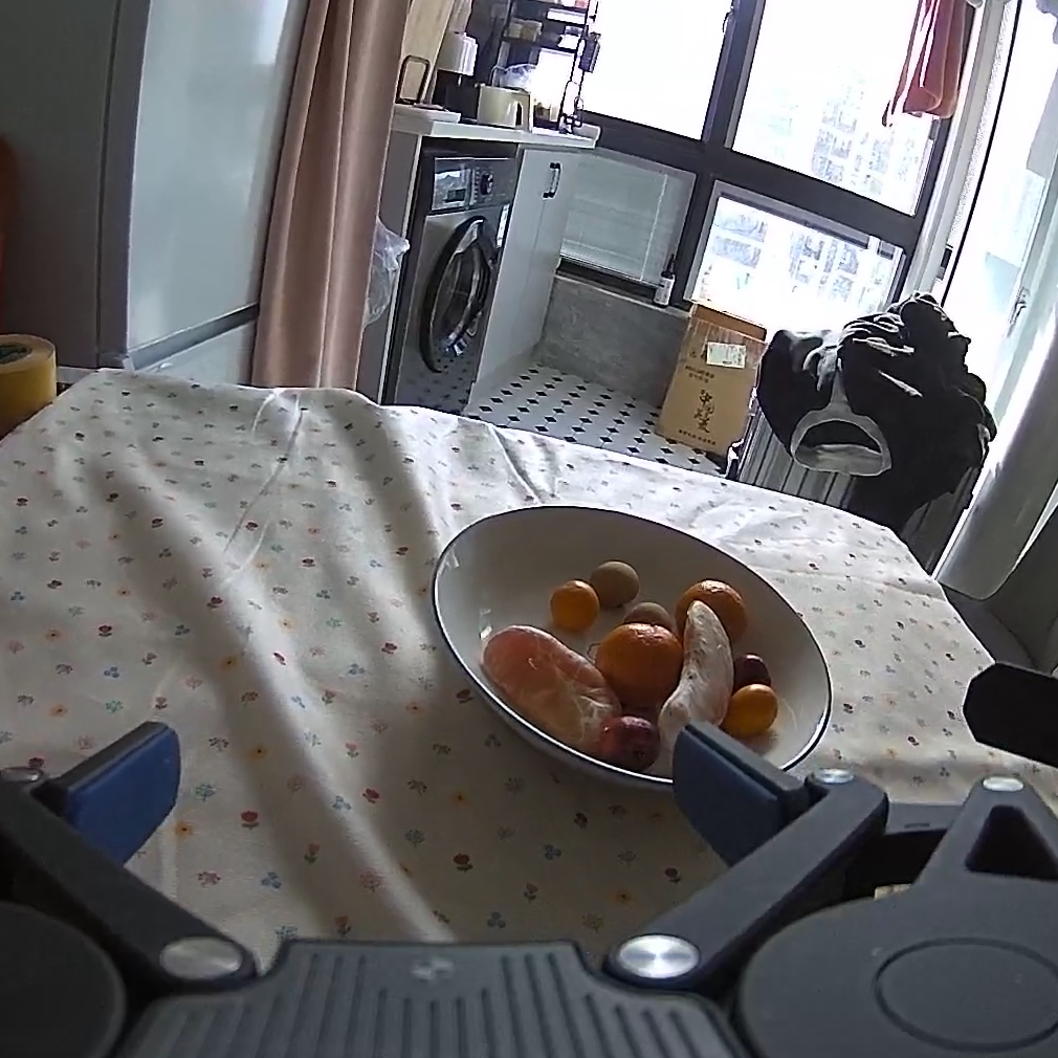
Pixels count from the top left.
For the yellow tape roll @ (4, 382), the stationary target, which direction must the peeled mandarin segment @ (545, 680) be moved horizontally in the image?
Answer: left
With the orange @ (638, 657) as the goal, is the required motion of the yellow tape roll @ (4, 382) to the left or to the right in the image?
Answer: right
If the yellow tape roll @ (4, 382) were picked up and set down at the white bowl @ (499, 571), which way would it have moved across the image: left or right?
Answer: right
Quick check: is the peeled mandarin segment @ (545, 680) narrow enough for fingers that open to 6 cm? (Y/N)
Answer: Y
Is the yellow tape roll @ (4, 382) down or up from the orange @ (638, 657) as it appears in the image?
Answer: up
